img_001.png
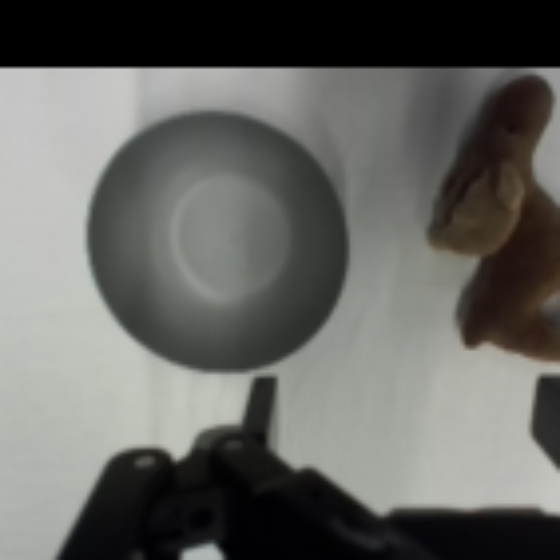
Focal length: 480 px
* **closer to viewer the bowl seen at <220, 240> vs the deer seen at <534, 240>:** deer
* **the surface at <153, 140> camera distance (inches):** 13.5
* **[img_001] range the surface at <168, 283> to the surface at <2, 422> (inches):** 8.4
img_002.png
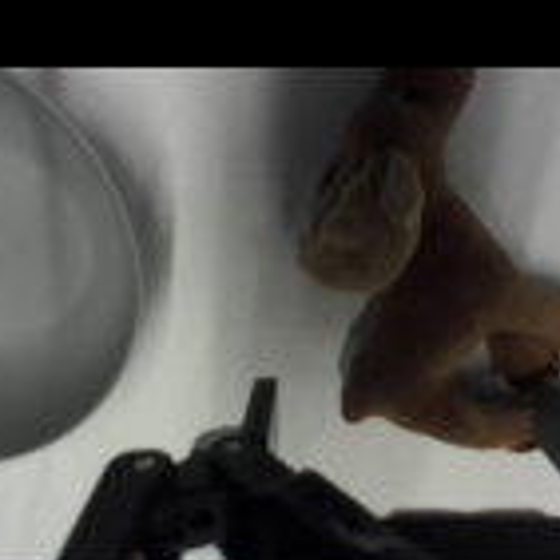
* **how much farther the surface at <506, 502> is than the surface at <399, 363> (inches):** 2.7
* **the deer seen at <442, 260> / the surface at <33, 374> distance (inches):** 8.4
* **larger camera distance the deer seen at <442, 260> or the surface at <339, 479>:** surface at <339, 479>
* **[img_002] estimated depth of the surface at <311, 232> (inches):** 8.5
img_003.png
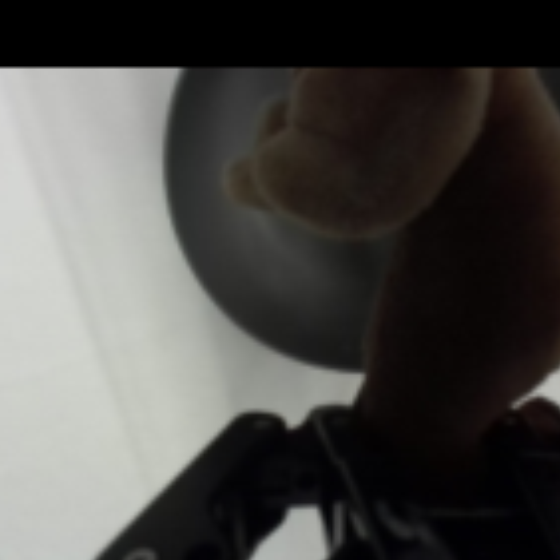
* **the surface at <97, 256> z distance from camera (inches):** 10.9
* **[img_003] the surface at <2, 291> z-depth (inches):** 11.3
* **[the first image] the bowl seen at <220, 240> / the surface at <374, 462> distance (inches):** 9.4
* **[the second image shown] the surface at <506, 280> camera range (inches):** 8.1
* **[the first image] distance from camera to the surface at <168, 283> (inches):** 15.2
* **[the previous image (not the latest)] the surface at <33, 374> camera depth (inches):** 10.2
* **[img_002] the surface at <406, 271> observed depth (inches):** 8.4
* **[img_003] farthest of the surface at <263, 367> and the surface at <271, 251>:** surface at <263, 367>
